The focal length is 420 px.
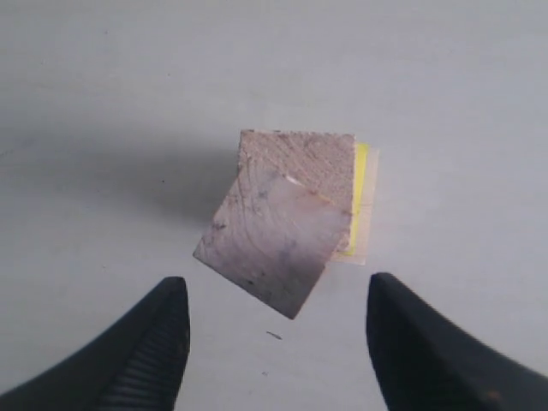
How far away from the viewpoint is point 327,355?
0.35 metres

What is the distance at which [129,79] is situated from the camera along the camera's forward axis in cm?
39.8

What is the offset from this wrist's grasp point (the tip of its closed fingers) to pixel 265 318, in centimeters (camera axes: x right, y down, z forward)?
(-0.8, 7.8, 24.1)

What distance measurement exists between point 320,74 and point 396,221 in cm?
14.2

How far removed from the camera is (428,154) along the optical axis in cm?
35.0

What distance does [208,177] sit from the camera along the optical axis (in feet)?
1.24

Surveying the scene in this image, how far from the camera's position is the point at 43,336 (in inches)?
15.43

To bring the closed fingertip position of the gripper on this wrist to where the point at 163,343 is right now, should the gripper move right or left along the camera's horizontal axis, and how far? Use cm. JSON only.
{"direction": "left", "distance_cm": 2.6}

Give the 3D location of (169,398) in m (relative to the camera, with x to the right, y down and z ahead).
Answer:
(-0.025, 0.050, 0.102)

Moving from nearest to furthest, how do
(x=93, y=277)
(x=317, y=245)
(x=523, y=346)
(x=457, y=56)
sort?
(x=317, y=245) → (x=523, y=346) → (x=457, y=56) → (x=93, y=277)

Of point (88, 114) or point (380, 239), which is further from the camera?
point (88, 114)

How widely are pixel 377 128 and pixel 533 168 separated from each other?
12.4 centimetres

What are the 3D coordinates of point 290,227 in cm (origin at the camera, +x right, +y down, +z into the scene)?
(0.6, 1.2, 13.5)

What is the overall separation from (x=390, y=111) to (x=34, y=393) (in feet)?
1.10

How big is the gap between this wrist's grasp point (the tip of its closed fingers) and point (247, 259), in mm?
22

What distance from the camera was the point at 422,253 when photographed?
345mm

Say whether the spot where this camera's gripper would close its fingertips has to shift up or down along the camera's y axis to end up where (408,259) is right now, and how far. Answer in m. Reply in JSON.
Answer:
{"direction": "down", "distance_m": 0.025}

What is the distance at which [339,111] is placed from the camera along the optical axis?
36.5 centimetres

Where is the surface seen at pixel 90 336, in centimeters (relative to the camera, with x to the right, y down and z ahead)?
(-16.5, 13.4, 38.5)

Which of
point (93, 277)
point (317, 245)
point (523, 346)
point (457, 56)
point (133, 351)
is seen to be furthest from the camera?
point (93, 277)

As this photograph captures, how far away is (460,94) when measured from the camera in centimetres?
35.0

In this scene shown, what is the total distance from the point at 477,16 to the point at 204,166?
0.26m

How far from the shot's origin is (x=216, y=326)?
1.206 ft

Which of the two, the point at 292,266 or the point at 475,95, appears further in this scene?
the point at 475,95

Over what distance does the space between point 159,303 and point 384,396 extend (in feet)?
0.20

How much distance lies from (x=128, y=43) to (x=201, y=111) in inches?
3.94
